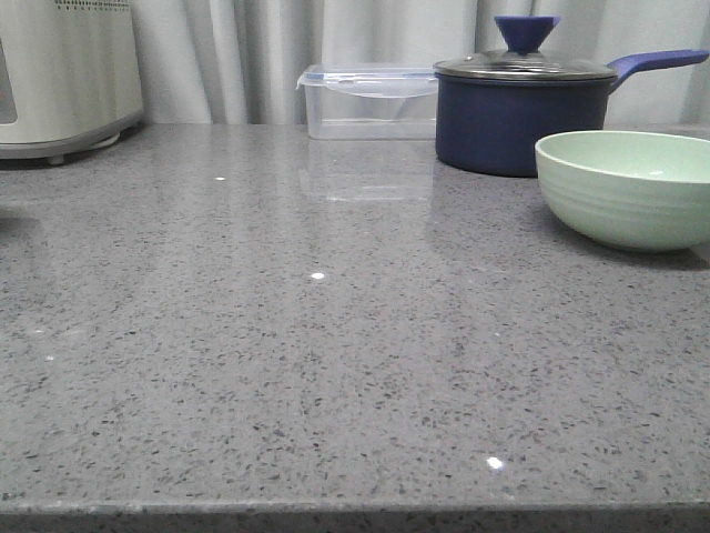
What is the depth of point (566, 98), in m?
0.470
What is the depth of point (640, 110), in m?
0.769
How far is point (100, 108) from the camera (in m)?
0.575
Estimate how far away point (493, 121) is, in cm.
48.4
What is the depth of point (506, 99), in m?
0.473
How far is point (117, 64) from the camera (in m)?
0.605
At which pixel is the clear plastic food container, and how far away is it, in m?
(324, 83), 0.619 m
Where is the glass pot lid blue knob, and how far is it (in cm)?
(527, 33), 50.2 cm
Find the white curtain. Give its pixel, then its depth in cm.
(204, 61), 78.8 cm
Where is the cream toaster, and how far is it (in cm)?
(71, 81), 51.9 cm
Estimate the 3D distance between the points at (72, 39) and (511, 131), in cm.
41.9
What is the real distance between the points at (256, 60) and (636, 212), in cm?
64.9
